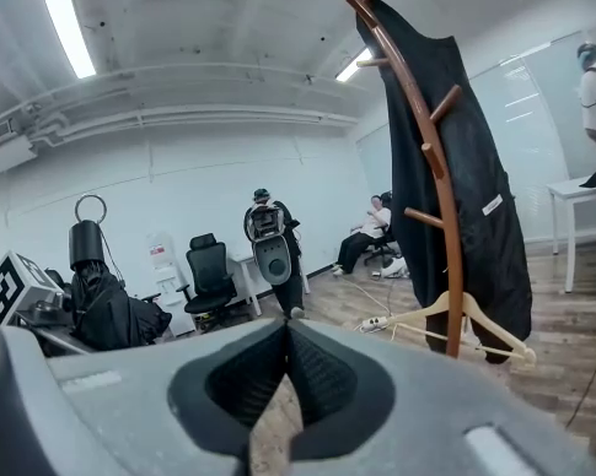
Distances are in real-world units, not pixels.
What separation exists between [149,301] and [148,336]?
39.9cm

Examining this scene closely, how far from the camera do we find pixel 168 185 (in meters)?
2.210

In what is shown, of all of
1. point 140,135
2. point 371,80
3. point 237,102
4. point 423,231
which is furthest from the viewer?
point 371,80

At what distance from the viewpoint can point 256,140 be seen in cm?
291.9

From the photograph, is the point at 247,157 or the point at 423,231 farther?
the point at 247,157

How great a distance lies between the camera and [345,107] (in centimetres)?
351.0

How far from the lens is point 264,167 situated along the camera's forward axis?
296.7 cm

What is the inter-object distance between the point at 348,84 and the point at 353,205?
2.326 meters

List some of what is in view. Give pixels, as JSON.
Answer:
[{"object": "umbrella", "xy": [101, 288]}, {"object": "black coat", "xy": [477, 201]}, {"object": "wooden hanger", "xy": [481, 315]}]

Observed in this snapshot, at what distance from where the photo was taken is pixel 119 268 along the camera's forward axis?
5.884ft

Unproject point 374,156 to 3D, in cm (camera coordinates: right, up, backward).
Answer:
(157.2, 164.7, -348.9)

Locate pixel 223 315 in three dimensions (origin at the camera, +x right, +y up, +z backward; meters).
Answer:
(-0.965, -1.032, -2.228)

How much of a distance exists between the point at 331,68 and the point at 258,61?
1334 mm

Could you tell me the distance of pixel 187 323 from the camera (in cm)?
200.0

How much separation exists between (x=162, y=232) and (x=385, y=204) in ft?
11.499

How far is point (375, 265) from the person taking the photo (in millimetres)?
3016

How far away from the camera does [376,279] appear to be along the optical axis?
8.194 ft

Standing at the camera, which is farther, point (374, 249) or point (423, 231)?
point (374, 249)
